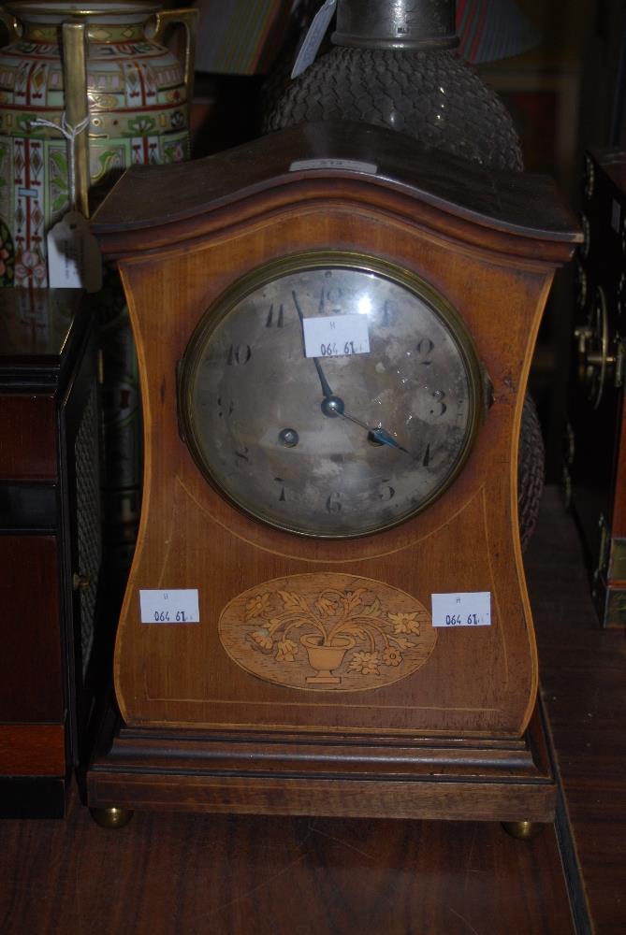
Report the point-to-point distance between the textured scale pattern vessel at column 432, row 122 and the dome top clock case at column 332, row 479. about 20.8 centimeters
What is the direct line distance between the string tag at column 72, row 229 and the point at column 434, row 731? about 33.4 centimeters
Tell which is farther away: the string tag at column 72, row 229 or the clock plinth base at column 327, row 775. the string tag
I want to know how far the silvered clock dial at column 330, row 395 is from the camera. about 78.9 centimeters
